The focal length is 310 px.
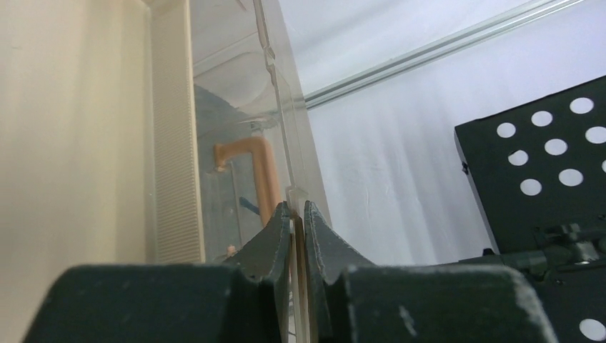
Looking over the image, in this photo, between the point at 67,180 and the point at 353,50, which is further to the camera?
the point at 353,50

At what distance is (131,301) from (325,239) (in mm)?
69

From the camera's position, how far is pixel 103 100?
26.0 cm

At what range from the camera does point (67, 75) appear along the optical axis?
0.800ft

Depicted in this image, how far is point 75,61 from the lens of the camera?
0.828 feet

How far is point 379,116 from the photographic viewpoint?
27.76 inches

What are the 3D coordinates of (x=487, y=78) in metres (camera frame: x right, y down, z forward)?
(0.379, -0.193, 0.623)

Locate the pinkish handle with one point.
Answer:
(261, 175)

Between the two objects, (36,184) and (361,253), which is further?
(361,253)

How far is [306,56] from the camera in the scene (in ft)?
2.094

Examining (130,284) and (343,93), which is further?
(343,93)

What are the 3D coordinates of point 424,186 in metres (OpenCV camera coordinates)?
(0.251, 0.027, 0.630)

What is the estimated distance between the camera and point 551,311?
1.208 feet

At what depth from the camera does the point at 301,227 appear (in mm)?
112

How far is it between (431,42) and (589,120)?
353mm

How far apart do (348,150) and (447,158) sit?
0.695 feet

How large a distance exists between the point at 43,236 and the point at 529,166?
1.711ft

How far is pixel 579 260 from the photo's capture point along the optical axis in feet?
1.178
